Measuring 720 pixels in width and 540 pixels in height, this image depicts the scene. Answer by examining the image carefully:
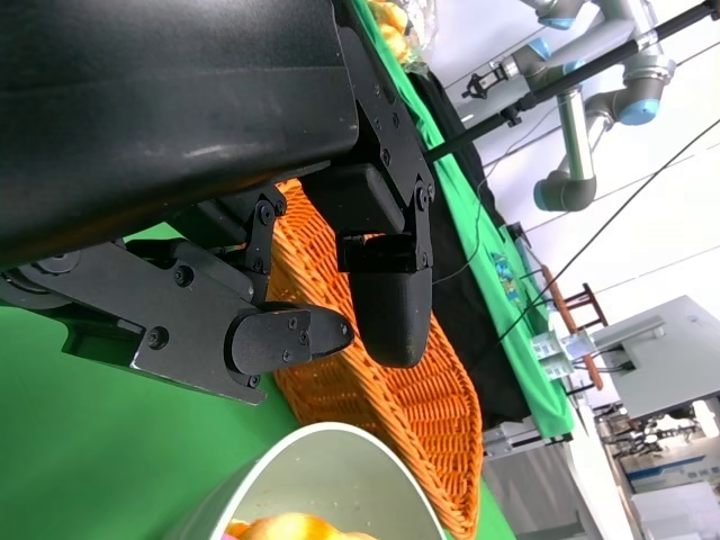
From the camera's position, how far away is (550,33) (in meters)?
1.526

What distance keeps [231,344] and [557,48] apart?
1770 mm

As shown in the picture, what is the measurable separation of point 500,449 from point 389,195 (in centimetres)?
104.0

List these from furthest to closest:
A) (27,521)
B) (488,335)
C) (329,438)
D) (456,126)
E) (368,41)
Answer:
(456,126) > (488,335) > (368,41) > (329,438) > (27,521)

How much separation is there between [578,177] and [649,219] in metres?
0.673

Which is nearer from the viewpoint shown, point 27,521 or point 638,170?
point 27,521

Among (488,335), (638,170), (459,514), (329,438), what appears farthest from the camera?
(638,170)

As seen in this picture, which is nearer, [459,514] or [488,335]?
[459,514]

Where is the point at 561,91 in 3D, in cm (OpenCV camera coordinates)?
(35.2, -32.5, 79.7)

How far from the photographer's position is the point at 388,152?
11.5 cm

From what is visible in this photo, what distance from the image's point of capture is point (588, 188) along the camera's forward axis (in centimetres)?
139.6

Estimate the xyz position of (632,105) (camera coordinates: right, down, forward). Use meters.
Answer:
(0.889, -0.555, 1.467)

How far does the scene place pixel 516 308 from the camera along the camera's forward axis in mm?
992

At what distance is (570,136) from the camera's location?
1312mm

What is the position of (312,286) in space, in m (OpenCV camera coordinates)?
(-0.035, 0.010, 0.282)

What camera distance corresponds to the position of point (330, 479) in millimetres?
256

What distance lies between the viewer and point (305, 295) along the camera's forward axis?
28.0 cm

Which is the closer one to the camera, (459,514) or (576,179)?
(459,514)

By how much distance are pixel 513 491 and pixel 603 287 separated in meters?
1.638

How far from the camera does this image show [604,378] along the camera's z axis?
67.28 inches

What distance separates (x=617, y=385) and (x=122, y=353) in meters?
1.491

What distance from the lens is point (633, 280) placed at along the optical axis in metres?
1.919

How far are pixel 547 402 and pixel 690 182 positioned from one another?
4.470 feet
